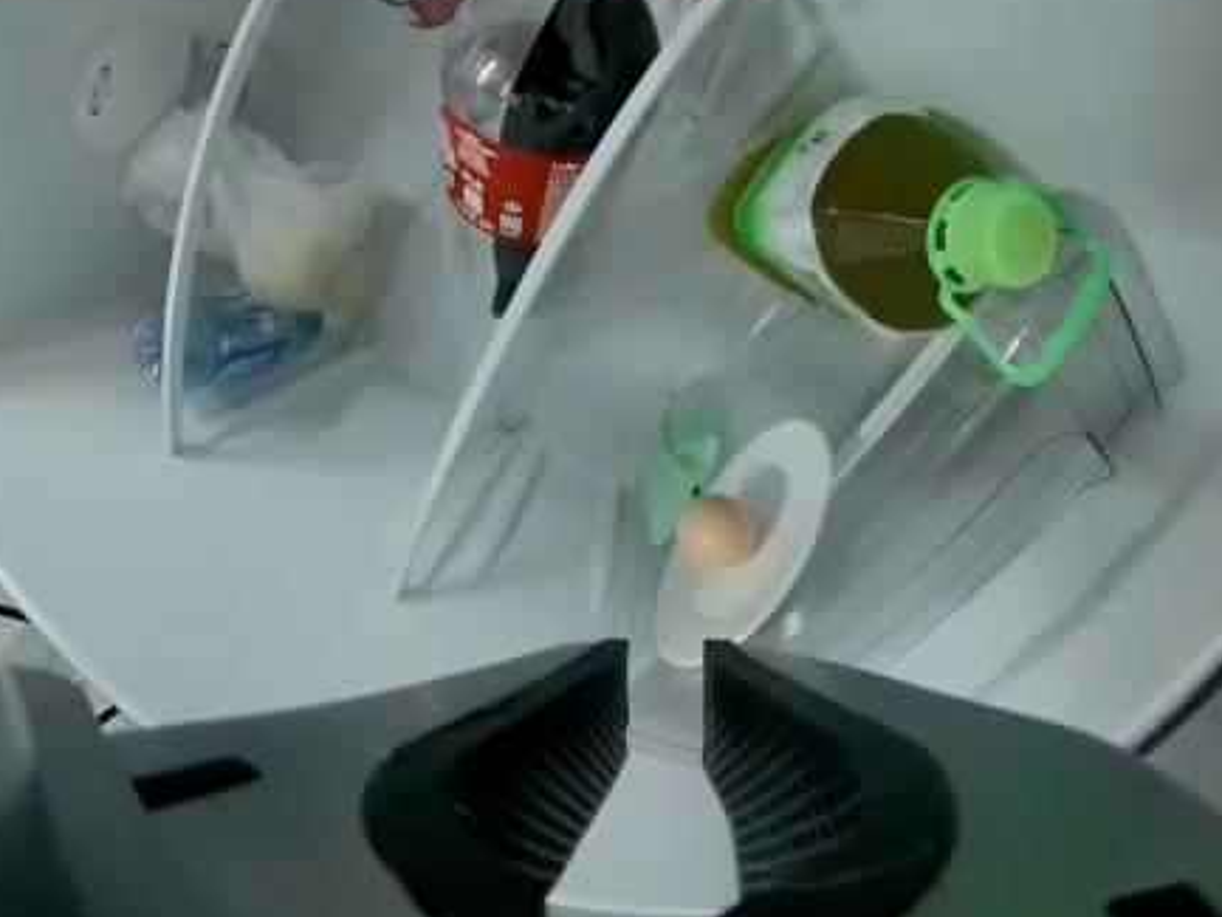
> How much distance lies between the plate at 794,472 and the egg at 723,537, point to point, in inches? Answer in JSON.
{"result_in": 2.0}
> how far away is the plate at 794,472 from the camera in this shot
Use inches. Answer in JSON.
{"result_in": 8.7}
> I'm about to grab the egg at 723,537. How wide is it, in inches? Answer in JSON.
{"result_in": 1.8}
